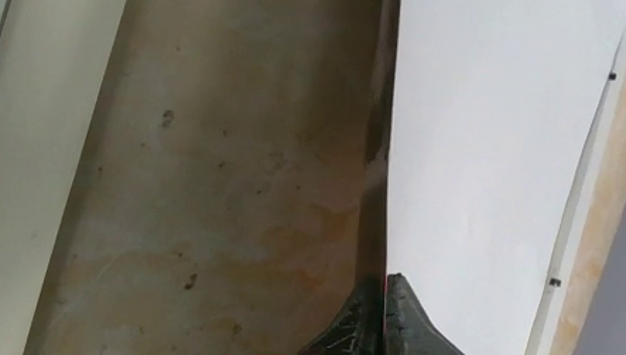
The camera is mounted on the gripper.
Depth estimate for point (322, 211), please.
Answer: 9.9 inches
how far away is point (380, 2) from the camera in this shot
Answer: 9.8 inches
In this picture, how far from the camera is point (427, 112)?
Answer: 10.3 inches
